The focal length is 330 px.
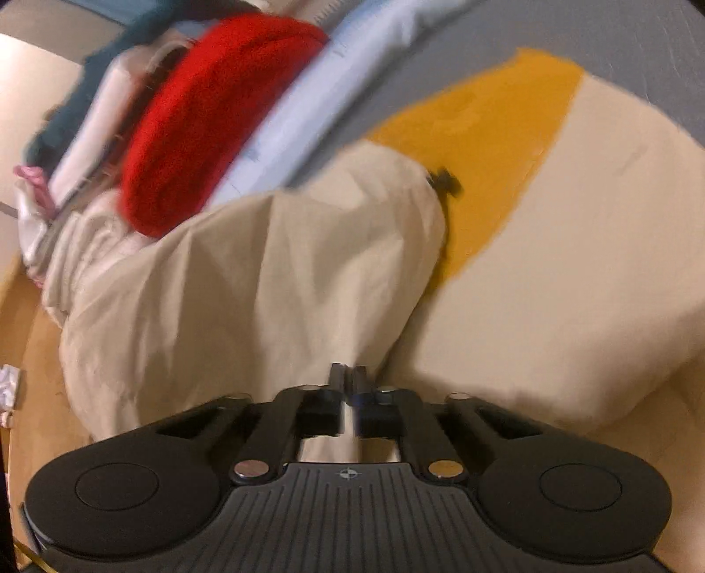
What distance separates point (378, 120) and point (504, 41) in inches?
7.46

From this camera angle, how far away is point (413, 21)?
34.4 cm

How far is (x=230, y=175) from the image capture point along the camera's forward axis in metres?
0.61

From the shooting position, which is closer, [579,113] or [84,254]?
[579,113]

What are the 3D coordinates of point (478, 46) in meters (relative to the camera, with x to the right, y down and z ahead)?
(0.152, -0.292, 0.278)

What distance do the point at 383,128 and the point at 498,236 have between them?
196mm

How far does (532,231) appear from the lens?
0.615ft

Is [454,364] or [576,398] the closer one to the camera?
[576,398]

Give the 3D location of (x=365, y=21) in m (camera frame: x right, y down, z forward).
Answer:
(0.032, -0.508, 0.450)

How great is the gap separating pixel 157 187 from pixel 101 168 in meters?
0.23

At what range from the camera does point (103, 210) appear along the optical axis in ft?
2.17

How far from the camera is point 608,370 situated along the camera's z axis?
0.435 feet

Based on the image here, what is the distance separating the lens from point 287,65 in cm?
50.3

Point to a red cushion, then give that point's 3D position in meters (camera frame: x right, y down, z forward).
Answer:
[207,132], at (-0.282, -0.327, 0.556)

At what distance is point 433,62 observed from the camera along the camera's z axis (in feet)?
1.06

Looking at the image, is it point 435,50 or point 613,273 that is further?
point 435,50

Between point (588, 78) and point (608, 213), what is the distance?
0.13 meters

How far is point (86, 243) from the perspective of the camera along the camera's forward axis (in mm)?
707
